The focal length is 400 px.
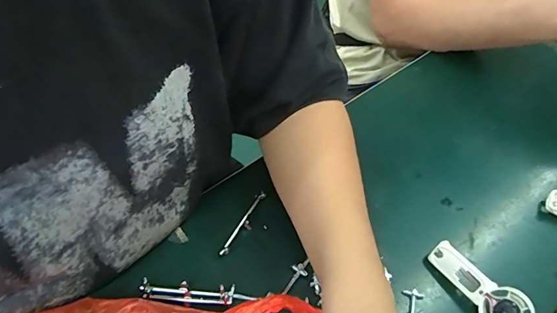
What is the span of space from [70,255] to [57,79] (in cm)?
13.8

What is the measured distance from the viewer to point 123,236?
320 millimetres

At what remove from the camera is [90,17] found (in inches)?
7.96

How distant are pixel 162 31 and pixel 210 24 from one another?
0.104 feet

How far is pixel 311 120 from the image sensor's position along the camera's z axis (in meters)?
0.34

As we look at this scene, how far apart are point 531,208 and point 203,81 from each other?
35.4cm

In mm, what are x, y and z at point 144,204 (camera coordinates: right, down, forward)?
(-106, 39, 321)

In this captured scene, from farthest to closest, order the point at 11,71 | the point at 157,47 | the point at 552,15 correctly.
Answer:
the point at 552,15 > the point at 157,47 > the point at 11,71

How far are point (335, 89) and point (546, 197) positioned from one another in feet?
0.84

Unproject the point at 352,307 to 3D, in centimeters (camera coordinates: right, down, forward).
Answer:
(4.4, 8.9, 23.0)

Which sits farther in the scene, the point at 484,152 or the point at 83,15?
the point at 484,152

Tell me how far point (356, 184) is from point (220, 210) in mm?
144

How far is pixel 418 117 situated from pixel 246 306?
30.8 cm

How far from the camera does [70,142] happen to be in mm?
238

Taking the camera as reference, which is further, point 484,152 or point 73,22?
point 484,152

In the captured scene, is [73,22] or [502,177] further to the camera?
[502,177]

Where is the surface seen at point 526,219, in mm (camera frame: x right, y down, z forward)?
(254, 65, 404)

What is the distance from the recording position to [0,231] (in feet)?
0.79

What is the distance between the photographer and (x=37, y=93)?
0.673ft

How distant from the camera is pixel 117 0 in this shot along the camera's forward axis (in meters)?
0.21

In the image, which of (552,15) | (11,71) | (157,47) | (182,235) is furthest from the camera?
(552,15)

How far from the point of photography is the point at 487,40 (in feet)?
1.60

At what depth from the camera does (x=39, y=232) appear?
0.858 ft
